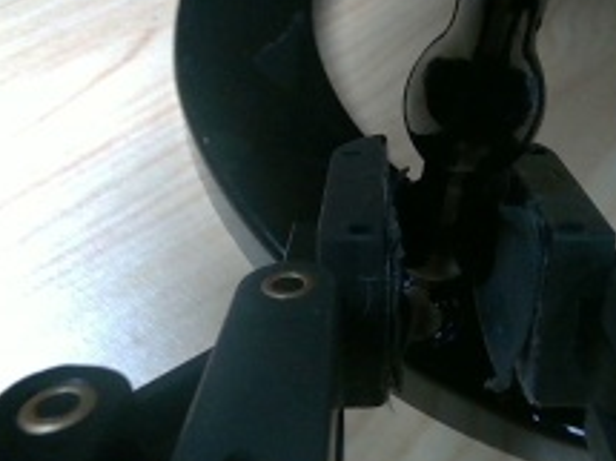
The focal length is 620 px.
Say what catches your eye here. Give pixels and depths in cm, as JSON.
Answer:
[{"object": "curvy black post", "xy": [491, 78], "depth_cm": 8.1}]

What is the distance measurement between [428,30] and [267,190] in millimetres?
89

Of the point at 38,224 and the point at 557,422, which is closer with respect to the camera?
the point at 557,422

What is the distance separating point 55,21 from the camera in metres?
0.196

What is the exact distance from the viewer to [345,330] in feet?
0.274

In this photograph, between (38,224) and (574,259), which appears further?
(38,224)

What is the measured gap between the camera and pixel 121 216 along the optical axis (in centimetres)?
15.9

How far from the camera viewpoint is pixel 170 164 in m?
0.167

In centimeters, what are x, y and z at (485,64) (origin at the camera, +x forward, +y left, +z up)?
(8.0, -2.4, 2.2)

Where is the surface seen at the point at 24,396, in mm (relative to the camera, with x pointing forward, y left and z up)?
(66, 28, -16)

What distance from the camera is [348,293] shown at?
8.3cm

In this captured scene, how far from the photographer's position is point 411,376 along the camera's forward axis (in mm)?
105

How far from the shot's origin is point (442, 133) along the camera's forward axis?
0.282 ft

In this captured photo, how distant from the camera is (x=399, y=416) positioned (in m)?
0.131

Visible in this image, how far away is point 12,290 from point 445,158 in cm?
10.8

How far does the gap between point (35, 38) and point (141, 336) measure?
0.339 ft

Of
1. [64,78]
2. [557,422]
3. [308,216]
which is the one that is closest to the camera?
[557,422]

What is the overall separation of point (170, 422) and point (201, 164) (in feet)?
0.310
